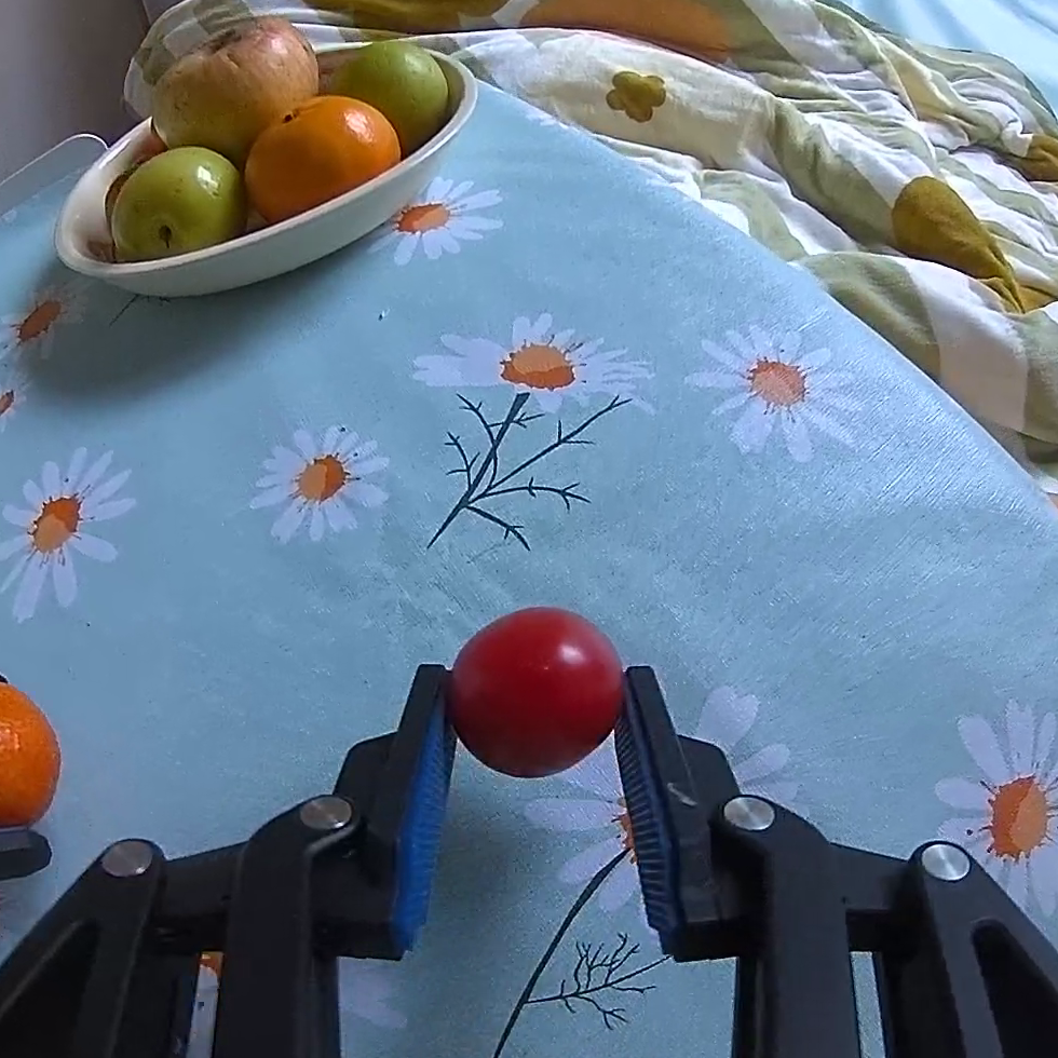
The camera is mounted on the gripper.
If the small red fruit @ (x=537, y=682) and the small orange fruit @ (x=326, y=147) were packed into a tray keeping their left-to-right order from the photo, which end would the small orange fruit @ (x=326, y=147) go in, right or left?
=> Left.
Which side of the image centre has room free of the small orange fruit @ (x=326, y=147), left or right?
=> Right.
For someone facing the lens head-on, which arm, left or right, would have to reach across their body to touch the bowl @ (x=344, y=219)?
=> Left.
If a grayscale depth render shows close things white and distant things black, which would be whiter, the small red fruit @ (x=537, y=682) or the small orange fruit @ (x=326, y=147)?
=> The small red fruit.
Considering only the small red fruit @ (x=537, y=682) and the small orange fruit @ (x=326, y=147), is the small orange fruit @ (x=326, y=147) in the foreground or the background?
=> The background.
